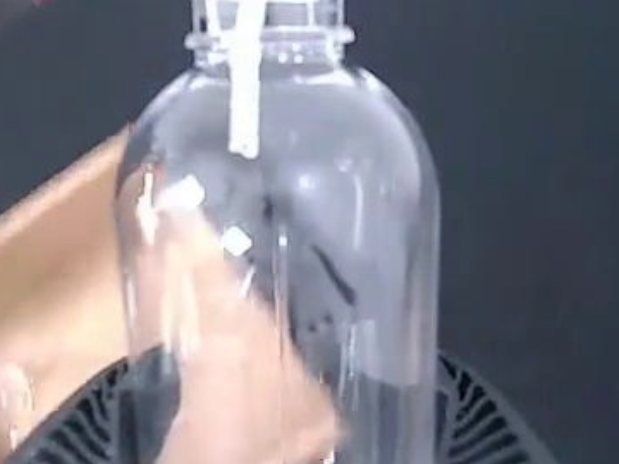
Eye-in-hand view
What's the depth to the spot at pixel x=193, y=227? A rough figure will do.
Estimated at 0.13 m.
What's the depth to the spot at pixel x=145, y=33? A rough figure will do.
Estimated at 0.38 m.
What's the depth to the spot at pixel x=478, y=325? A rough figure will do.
Estimated at 0.31 m.
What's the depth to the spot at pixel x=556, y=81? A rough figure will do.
Estimated at 0.32 m.
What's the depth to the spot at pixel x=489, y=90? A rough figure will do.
Estimated at 0.33 m.
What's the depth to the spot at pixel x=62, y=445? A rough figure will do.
Estimated at 0.13 m.
